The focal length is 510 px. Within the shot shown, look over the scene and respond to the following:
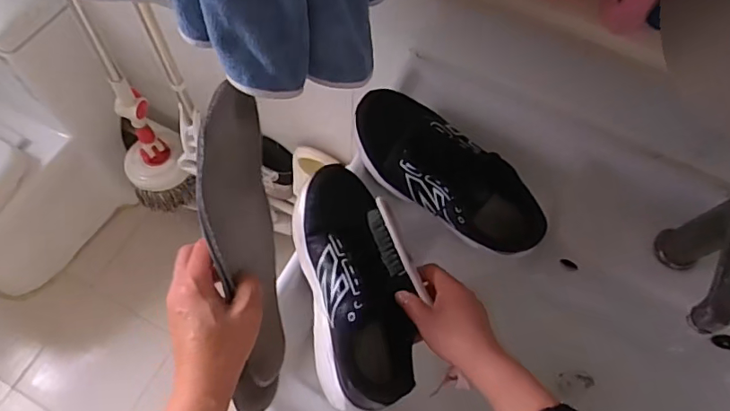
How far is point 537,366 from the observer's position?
72.2 centimetres

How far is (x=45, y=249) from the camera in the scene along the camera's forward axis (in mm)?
1446

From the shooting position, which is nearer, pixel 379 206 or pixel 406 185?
pixel 379 206

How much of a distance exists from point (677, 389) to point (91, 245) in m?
1.493

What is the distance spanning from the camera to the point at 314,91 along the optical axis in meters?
1.030

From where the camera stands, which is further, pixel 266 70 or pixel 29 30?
pixel 29 30

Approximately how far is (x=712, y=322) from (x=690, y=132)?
0.892ft

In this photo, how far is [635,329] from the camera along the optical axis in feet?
2.445

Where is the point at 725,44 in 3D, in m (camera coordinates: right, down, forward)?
(0.422, -0.189, 0.611)

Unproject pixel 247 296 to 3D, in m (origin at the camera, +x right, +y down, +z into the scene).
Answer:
(-0.092, 0.071, 0.399)

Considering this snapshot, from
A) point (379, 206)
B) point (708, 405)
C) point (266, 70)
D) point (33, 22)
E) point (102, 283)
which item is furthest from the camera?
point (102, 283)

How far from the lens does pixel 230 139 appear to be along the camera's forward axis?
43.2 cm

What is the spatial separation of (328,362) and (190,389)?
20.7 cm

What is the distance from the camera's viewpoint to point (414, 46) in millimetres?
680

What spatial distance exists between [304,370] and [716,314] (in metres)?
0.415

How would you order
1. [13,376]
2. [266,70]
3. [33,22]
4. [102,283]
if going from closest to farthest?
[266,70]
[33,22]
[13,376]
[102,283]

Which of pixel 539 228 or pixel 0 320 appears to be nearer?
pixel 539 228

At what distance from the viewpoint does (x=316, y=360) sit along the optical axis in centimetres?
56.8

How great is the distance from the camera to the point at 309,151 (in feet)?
3.574

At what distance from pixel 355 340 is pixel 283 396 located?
115mm

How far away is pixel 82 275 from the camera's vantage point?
5.069 ft

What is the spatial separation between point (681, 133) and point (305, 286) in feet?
1.698

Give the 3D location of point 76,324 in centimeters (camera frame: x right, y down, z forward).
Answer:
(-88.8, 36.6, 156.6)
